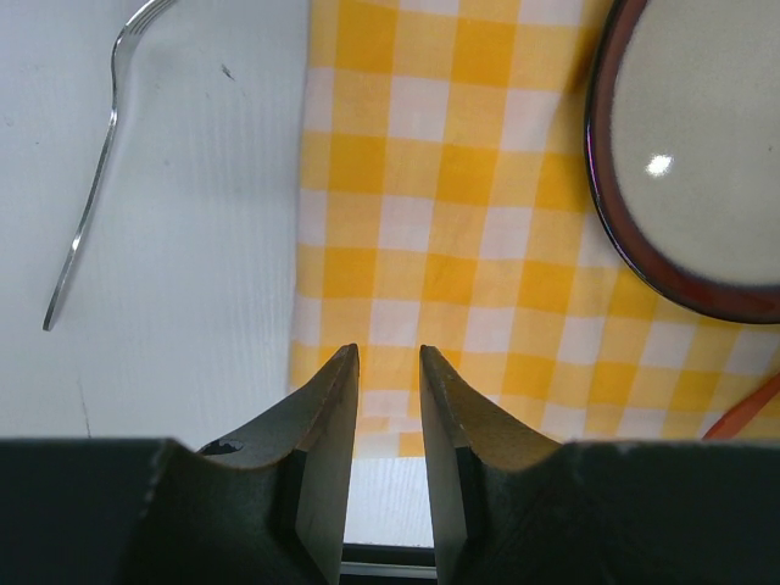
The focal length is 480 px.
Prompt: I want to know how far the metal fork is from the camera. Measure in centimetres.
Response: 19.9 centimeters

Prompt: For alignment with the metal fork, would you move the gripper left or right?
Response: Left

